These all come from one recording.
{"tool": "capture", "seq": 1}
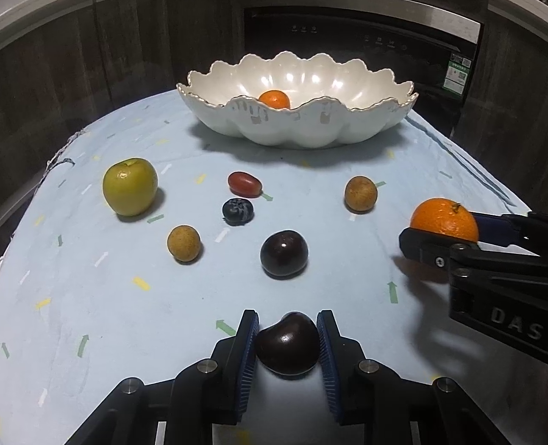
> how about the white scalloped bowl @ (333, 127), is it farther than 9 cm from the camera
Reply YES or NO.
YES.
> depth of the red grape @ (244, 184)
About 20.2 cm.
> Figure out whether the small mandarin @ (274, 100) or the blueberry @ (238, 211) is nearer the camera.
The blueberry.
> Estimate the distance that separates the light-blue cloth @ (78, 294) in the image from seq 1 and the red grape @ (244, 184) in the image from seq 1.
About 15.2 cm.
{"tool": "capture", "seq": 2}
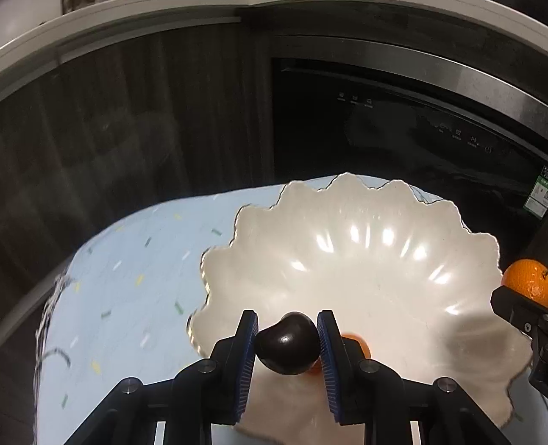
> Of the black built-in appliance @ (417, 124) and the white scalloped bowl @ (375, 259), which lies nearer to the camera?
The white scalloped bowl.
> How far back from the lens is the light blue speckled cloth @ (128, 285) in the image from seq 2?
About 26.0 cm.
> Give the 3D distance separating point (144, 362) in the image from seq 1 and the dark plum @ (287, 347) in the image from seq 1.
About 8.0 cm.
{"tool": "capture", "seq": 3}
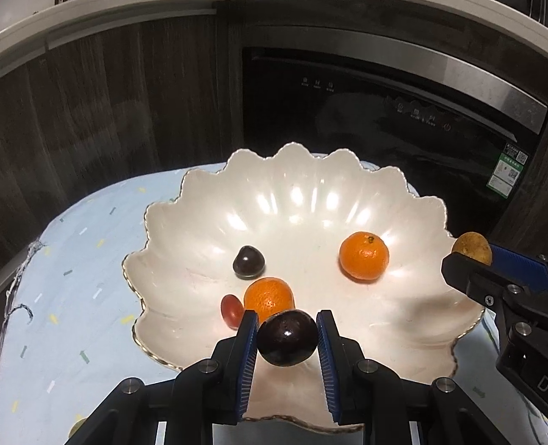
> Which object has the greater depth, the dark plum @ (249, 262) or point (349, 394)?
The dark plum @ (249, 262).
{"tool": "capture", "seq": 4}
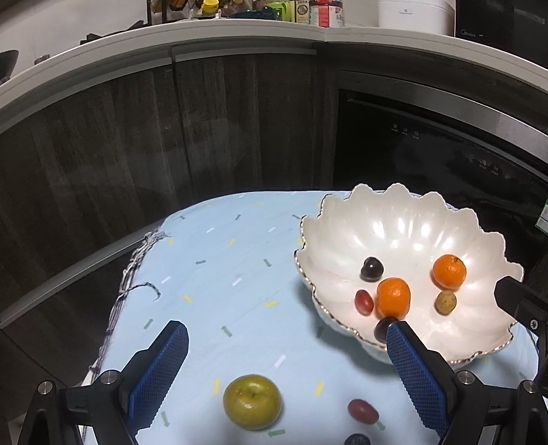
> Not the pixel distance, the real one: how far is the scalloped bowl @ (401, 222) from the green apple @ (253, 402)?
About 31.2 cm.
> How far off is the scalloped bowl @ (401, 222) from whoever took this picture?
About 35.1 cm.
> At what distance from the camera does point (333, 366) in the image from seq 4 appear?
About 21.5 cm.
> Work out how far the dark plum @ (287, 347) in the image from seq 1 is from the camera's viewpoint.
About 9.7 cm.
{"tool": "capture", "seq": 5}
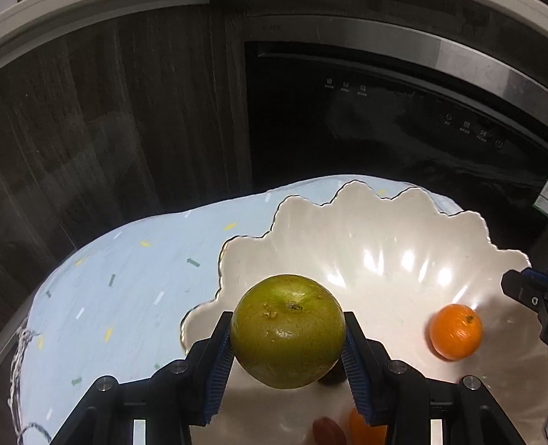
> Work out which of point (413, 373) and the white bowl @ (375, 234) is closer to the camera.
Point (413, 373).
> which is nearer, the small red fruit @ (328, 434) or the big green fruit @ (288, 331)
The big green fruit.
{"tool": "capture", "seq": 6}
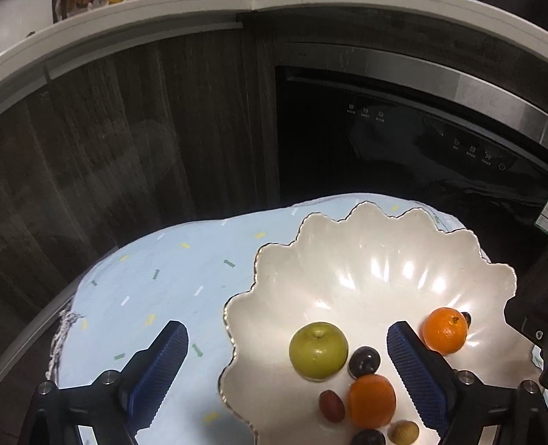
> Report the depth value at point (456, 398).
About 4.9 cm.
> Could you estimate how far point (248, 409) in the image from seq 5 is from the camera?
About 12.8 cm.
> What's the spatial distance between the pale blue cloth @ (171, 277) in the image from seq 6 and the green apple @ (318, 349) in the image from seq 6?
About 19.9 cm.
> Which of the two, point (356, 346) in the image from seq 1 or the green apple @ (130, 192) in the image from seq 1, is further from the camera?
The green apple @ (130, 192) in the image from seq 1.
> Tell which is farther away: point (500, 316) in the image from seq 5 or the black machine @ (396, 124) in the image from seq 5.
The black machine @ (396, 124) in the image from seq 5.
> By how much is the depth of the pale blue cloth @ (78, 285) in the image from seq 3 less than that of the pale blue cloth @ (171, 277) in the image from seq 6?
7.0 cm.
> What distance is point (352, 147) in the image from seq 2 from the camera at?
About 47.6 cm.
